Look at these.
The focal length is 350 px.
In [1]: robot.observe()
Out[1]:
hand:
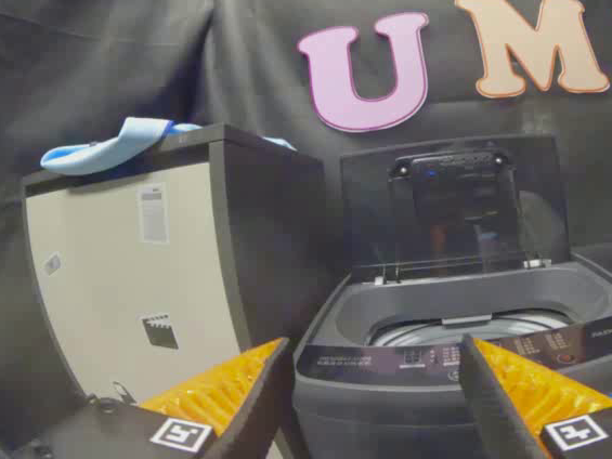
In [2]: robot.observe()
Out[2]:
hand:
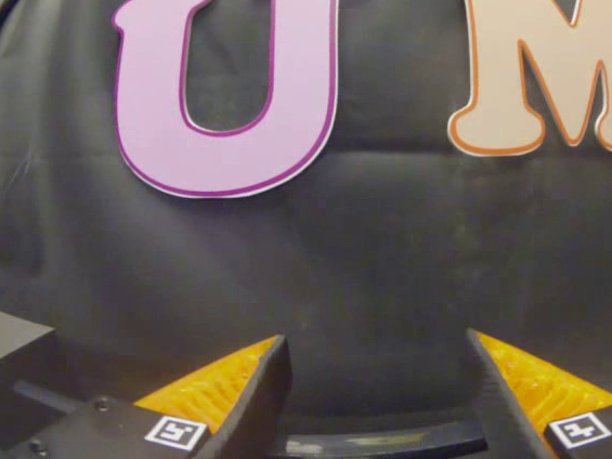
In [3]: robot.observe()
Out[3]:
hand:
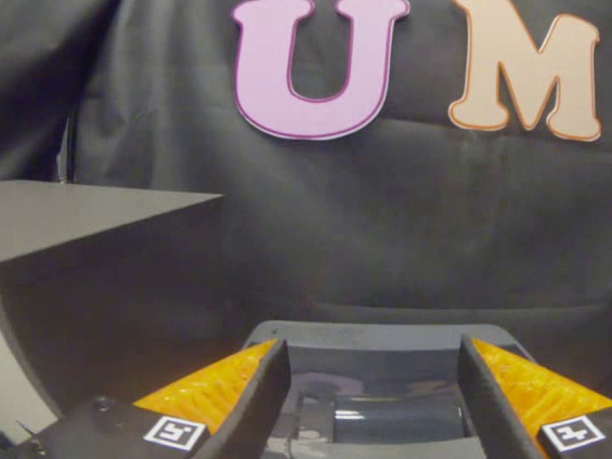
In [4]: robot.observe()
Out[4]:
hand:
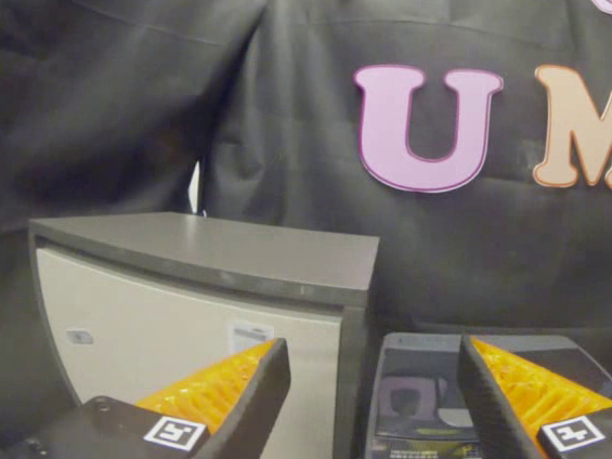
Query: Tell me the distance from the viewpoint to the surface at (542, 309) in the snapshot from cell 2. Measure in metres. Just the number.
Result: 0.344
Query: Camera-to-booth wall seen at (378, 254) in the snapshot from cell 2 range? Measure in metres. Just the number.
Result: 0.350
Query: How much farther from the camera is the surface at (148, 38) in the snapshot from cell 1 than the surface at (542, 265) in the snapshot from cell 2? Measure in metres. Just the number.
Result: 0.336
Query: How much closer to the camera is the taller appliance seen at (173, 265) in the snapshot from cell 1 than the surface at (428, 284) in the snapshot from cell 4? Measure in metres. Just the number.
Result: 0.424
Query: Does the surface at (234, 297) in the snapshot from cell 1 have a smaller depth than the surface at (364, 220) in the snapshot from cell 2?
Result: yes
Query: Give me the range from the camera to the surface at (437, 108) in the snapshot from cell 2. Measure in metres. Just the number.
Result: 0.302
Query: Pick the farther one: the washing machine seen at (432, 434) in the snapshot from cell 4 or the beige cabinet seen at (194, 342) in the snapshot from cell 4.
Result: washing machine
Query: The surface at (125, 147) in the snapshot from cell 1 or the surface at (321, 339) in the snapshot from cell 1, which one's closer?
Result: surface at (125, 147) in the snapshot from cell 1
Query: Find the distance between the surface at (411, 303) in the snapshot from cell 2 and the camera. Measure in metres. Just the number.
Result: 0.360
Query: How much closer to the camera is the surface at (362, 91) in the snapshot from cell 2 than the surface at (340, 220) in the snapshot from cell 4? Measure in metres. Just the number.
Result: 0.453
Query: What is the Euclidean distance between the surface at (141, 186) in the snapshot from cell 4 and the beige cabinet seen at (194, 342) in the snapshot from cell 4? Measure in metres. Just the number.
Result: 0.450
